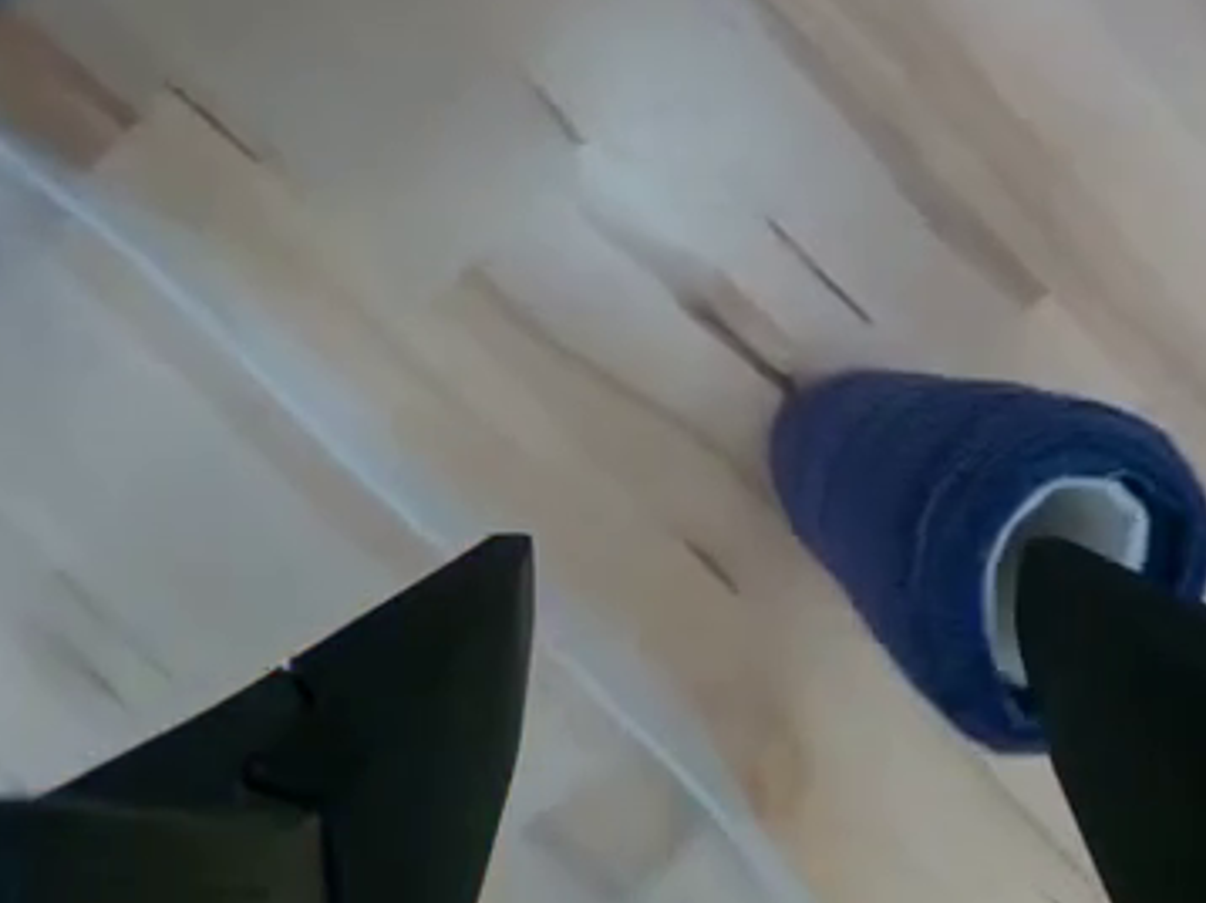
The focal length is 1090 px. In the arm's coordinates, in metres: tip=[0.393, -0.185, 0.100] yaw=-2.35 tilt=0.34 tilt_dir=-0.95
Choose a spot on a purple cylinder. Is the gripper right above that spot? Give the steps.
Purple cylinder: at (978, 540)
Spot straight below the gripper: (698, 473)
Error right in the picture ≈ 0.021 m
Error up in the picture ≈ 0.003 m
Picture right, in the arm's axes = (cos(yaw), sin(yaw)) = (cos(-2.35), sin(-2.35)) = (-0.703, -0.711)
Picture up, in the arm's axes = (-sin(yaw), cos(yaw)) = (0.711, -0.703)
Move = error right × picture right + error up × picture up = 0.021 × (-0.703, -0.711) + 0.003 × (0.711, -0.703) = (-0.013, -0.017) m
Goal = tip + move = (0.393, -0.185) + (-0.013, -0.017) = (0.380, -0.202) m
Length of the move = √((-0.013)² + (-0.017)²) = 0.021 m
Lined up (within 0.02 m)? 0.021 ≥ 0.02, so no
